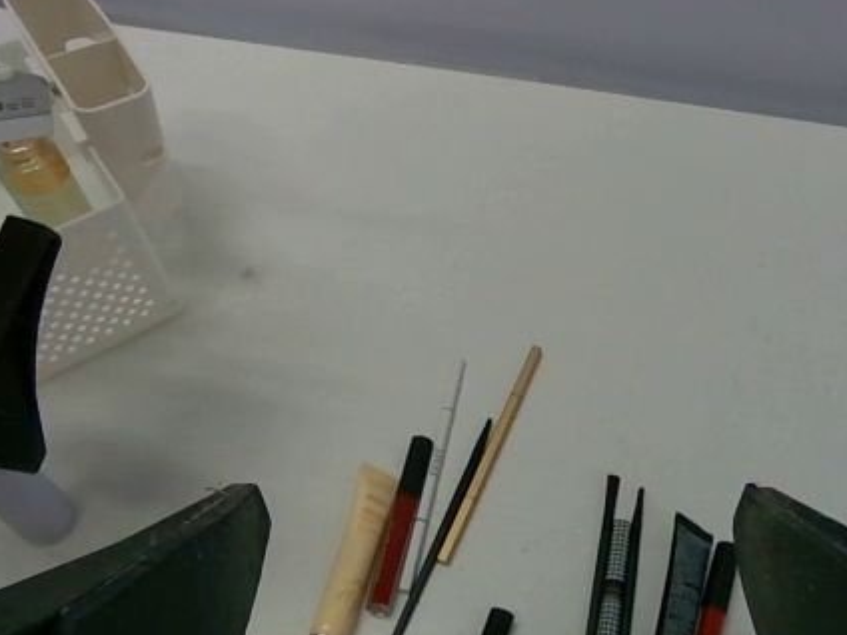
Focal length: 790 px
[request] If I push the black tube at (x=680, y=606) from its left side, will it move toward the centre or away from the centre of the photo?
(1) away from the centre (2) toward the centre
[reply] 1
[request] Which way does the tan pencil at (x=510, y=418) slide in the picture if it's pulled away from the black tube at (x=680, y=606), left or right?
(1) left (2) right
[reply] 1
[request] In pixel coordinates where y counts downward from the top row, which of the black tube at (x=680, y=606) or the tan pencil at (x=510, y=418) has the larger y value?
(1) the tan pencil (2) the black tube
[reply] 2
